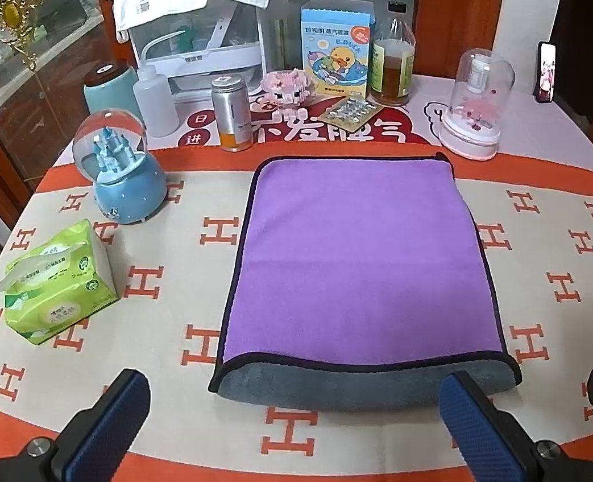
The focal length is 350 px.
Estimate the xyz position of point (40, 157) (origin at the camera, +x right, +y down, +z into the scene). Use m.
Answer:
(-0.937, -0.333, 1.014)

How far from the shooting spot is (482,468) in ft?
0.235

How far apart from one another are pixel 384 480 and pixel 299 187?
357 millimetres

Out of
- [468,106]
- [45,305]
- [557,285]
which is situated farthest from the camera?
[468,106]

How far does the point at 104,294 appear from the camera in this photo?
34.7cm

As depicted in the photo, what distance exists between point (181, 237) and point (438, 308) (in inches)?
12.33

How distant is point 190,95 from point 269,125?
0.214 meters

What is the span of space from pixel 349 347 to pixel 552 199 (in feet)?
1.394

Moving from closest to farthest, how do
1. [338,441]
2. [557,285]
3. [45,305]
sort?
1. [338,441]
2. [45,305]
3. [557,285]

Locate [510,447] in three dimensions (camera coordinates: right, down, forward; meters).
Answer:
(0.054, 0.049, 0.063)

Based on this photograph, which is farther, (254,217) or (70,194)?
(70,194)

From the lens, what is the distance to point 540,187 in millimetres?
472

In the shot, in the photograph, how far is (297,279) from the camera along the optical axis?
375 mm

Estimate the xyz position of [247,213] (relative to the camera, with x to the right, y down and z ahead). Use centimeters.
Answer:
(-6.1, -3.4, 43.6)

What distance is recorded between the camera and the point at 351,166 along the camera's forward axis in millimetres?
485

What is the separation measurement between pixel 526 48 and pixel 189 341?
36.61 inches

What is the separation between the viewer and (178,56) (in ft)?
1.815

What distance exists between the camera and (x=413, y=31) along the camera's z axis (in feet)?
2.194

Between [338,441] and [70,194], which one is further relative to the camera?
[70,194]

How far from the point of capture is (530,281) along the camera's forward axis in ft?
1.194

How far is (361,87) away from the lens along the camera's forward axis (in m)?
0.611

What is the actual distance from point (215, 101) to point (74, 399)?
42.6 cm
